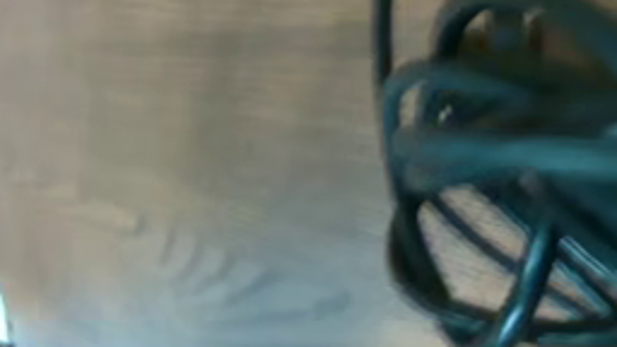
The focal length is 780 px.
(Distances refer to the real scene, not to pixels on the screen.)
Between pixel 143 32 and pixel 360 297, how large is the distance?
166mm

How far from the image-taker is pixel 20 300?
2.477 feet

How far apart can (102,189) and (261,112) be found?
204mm

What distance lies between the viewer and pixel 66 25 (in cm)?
44.3

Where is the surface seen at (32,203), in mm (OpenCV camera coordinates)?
(-202, 23, 616)

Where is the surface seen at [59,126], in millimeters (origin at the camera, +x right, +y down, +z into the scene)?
(-149, -28, 502)

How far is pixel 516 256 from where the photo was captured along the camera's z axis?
0.630ft

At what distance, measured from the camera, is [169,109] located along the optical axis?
35.2 centimetres

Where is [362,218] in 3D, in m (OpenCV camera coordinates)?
(0.018, 0.014, 0.246)

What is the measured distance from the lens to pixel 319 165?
0.857ft

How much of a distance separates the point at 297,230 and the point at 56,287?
1.277 ft

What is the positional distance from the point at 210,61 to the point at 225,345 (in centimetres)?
13.5

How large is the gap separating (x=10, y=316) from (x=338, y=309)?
64.2 cm

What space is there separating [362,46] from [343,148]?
1.40 inches

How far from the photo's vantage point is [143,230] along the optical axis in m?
0.423

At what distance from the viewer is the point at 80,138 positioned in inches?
18.52

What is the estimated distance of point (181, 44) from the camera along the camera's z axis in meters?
0.326

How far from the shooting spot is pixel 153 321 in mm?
446
